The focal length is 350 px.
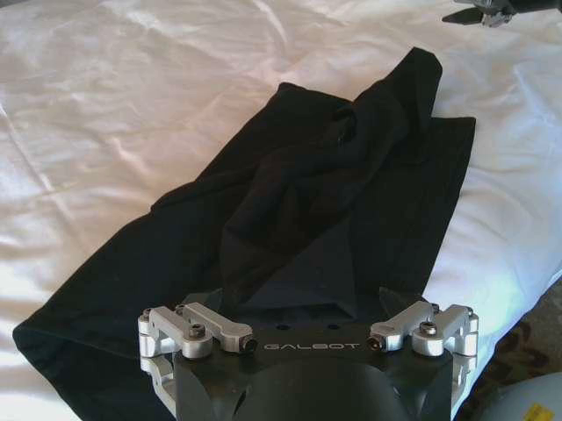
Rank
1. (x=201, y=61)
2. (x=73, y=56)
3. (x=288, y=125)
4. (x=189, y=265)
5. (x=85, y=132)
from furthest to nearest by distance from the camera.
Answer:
1. (x=73, y=56)
2. (x=201, y=61)
3. (x=85, y=132)
4. (x=288, y=125)
5. (x=189, y=265)

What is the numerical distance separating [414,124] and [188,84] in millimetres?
419

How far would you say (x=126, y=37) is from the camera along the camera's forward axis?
0.835m

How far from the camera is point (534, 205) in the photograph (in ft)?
1.325

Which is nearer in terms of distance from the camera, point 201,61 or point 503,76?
point 503,76

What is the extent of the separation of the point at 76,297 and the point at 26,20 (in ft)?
3.726

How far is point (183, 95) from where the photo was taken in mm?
620

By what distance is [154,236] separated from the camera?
339 mm

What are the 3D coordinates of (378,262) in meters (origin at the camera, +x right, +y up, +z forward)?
(0.090, -0.045, 0.327)

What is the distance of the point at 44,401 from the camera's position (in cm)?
28.9

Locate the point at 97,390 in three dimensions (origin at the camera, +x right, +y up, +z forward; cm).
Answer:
(-15.0, -14.3, 27.8)

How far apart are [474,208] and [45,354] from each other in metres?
0.446

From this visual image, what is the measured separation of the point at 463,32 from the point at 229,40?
1.534 feet

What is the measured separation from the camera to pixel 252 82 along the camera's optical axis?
0.639 meters

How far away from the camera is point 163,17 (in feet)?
2.878

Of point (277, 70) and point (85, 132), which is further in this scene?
point (277, 70)

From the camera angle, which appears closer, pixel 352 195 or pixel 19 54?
pixel 352 195

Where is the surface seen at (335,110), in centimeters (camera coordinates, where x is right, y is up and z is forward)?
(7.6, 15.0, 49.5)

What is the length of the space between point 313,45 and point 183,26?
1.106 feet

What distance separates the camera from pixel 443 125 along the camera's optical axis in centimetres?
45.4

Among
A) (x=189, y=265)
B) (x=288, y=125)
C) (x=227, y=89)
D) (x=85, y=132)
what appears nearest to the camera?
(x=189, y=265)

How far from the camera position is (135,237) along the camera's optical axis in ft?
1.099

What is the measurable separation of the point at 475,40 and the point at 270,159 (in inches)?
19.35
